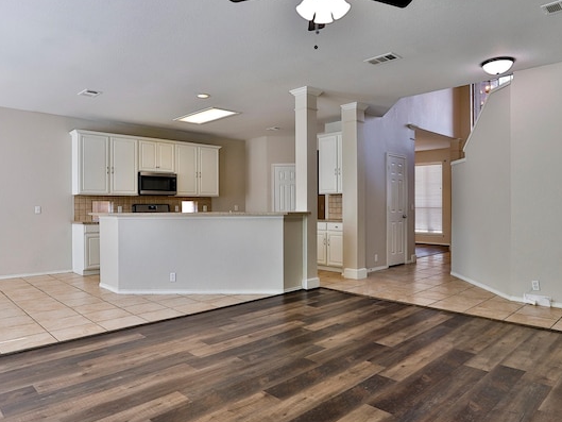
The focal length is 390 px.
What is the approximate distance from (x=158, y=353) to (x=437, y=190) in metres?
9.63

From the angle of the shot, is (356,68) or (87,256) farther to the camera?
(87,256)

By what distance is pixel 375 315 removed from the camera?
4.01m

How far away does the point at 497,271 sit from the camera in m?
4.74

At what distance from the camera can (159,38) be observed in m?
3.59

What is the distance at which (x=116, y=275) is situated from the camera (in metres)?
5.08

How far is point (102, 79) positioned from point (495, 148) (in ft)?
16.1

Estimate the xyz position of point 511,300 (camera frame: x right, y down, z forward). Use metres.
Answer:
(2.66, 1.03, 4.42)

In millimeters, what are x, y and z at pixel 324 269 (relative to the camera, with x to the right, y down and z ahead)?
(772, 1026, 6864)

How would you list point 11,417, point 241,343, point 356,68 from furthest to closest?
point 356,68 → point 241,343 → point 11,417

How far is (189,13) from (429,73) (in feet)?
9.25

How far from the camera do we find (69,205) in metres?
6.82

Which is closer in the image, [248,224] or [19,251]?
[248,224]

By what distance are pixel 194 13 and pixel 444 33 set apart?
2.16 meters

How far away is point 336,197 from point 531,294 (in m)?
3.54

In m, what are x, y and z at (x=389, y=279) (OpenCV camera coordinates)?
(1.64, 1.03, 5.87)

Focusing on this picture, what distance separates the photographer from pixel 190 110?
6.30 metres

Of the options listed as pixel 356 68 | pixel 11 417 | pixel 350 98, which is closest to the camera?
pixel 11 417

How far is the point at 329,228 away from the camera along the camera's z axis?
21.8 ft

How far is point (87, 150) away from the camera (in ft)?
21.7

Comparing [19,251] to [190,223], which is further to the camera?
[19,251]

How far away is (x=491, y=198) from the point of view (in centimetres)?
487

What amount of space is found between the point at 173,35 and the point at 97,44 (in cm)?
79
